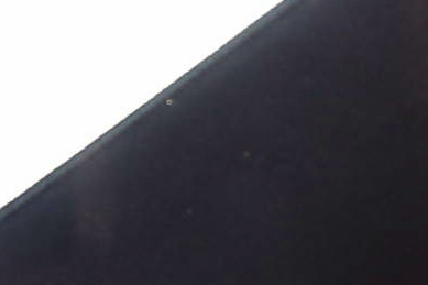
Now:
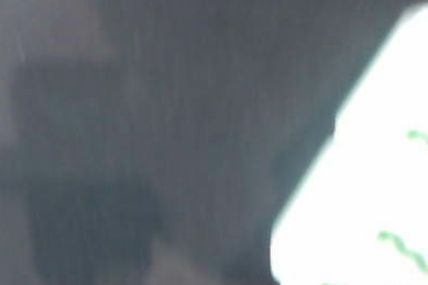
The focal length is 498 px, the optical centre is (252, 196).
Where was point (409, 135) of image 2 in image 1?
out of view
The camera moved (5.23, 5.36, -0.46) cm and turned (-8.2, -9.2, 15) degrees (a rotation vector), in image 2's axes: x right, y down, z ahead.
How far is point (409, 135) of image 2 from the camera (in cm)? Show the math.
In image 1: out of view, so can't triangulate
Depth by eye ≈ 9.1 cm
